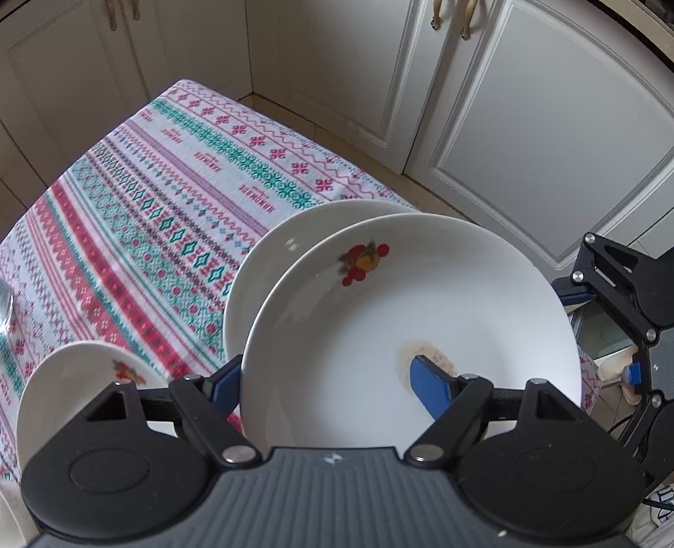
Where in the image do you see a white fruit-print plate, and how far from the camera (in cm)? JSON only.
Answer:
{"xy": [379, 321], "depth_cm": 16.5}

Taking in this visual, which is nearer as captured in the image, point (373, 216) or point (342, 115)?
point (373, 216)

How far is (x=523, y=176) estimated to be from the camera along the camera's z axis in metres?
0.62

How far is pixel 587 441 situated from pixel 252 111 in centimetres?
37.2

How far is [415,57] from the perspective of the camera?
0.57 metres

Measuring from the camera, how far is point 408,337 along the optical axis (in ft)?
0.54

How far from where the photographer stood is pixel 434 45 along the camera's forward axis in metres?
0.52

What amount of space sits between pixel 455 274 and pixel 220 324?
0.16 metres

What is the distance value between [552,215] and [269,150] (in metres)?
0.68

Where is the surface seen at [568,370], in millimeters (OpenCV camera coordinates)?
(124, 50, 132)

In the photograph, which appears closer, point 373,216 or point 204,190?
point 373,216

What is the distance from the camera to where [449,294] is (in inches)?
6.65

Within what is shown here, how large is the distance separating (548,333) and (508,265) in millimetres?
45

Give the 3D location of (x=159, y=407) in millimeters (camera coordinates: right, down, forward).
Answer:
(-56, 41, 83)

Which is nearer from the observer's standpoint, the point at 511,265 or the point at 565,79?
the point at 511,265

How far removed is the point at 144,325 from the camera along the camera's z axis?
0.681 feet

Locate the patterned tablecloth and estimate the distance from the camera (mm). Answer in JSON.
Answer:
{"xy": [173, 202], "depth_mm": 255}

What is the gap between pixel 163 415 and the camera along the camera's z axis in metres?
0.08

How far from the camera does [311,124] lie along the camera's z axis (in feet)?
3.17
